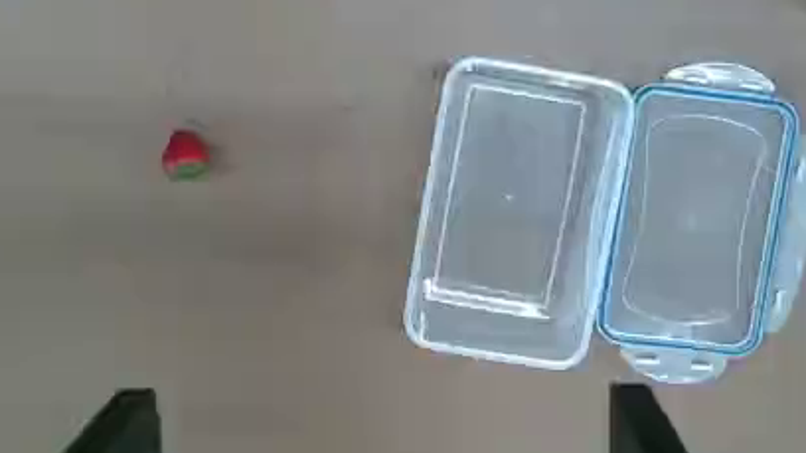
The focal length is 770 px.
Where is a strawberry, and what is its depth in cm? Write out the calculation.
Location: (188, 155)
Edge pixels: (162, 154), (212, 154)
Apparent span = 212 - 162 = 50 px
Physical span: about 3.5 cm
Distance from the camera = focal length * physical span / apparent span = 770 * 3.5 / 50 = 53.9 cm
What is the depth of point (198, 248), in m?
0.589
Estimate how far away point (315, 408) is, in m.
0.601
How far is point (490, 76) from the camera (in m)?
0.574
